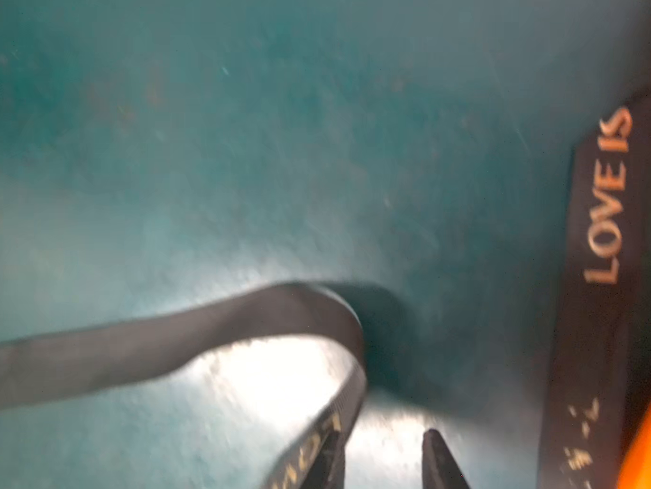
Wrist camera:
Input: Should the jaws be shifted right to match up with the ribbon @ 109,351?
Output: no
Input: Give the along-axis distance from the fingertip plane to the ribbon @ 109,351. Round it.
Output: roughly 4 centimeters
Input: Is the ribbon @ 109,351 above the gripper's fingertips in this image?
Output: yes
